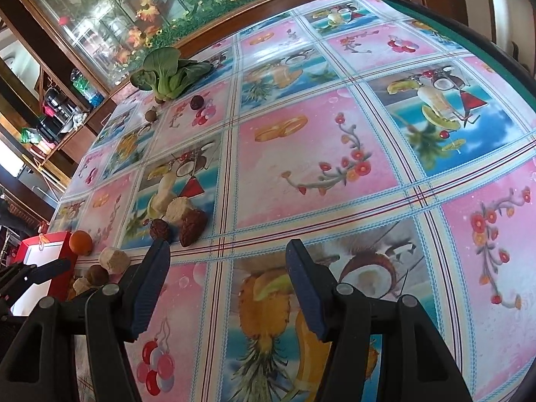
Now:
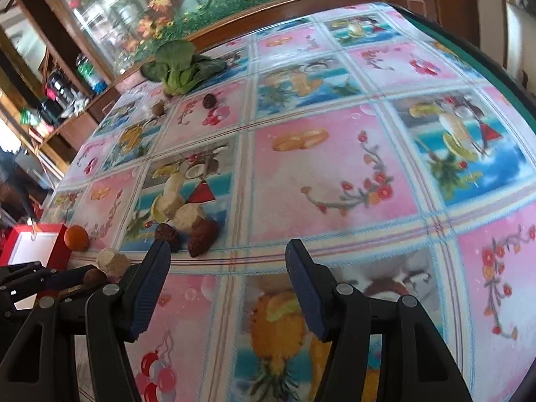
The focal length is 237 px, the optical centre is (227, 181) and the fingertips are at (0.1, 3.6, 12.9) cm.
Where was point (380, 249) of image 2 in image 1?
[360, 223]
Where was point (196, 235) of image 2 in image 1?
[185, 226]
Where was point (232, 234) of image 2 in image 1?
[219, 222]
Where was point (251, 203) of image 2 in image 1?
[236, 192]
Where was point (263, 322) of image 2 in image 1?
[250, 302]
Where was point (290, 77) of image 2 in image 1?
[271, 71]
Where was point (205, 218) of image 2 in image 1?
[194, 209]
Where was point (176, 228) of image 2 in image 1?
[169, 222]
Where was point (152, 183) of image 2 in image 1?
[147, 184]
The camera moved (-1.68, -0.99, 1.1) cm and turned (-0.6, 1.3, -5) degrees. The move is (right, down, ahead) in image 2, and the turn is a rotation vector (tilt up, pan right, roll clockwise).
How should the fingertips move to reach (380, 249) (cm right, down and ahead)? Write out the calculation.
In image 1: (360, 223)
Lens distortion: too large to triangulate
Depth: about 11.7 cm
Right of the camera: about 9.2 cm
Down from the camera: about 4.1 cm
Offset = (right, down, depth) - fingertips = (9.2, 4.1, 11.7) - (0.1, 3.6, 12.9) = (9.1, 0.5, -1.2) cm
Is that point where the fingertips would close? no
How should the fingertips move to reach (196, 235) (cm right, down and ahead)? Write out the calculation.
In image 1: (185, 226)
Lens distortion: small
Without the rotation = (185, 226) rotated by (0.6, -1.3, 5) degrees = (176, 220)
Shift in x = 176 - 196 = -20 px
Pixels from centre = 176 - 227 = -51 px
Depth = (focal length * move right - pixels from centre * move ahead) / shift = (237 * (-1.68) - (-51) * 1.1) / (-20) = (-398.16 - (-56.1)) / (-20) = -342.06 / (-20) = 17.1 cm
Right of the camera = (x - centre x) * depth / focal length = (196 - 227) * 17.1 / 237 = -2.2 cm
Down from the camera = (y - centre y) * depth / focal length = (235 - 181) * 17.1 / 237 = 3.9 cm
Offset = (right, down, depth) - fingertips = (-2.2, 3.9, 17.1) - (0.1, 3.6, 12.9) = (-2.3, 0.3, 4.2) cm
Is that point where the fingertips would close? no
